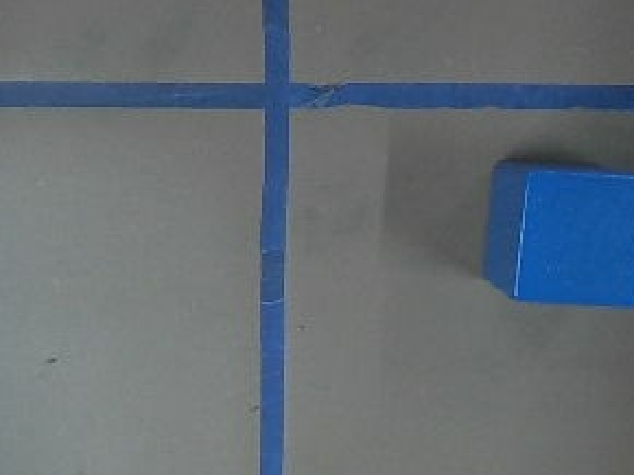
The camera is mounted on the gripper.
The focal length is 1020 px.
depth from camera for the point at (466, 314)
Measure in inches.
17.2

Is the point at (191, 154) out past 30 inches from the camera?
no

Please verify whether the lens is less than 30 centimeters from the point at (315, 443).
no

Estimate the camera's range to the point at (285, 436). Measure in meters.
0.437

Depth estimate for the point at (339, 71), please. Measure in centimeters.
42.0

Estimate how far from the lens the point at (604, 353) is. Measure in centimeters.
44.3

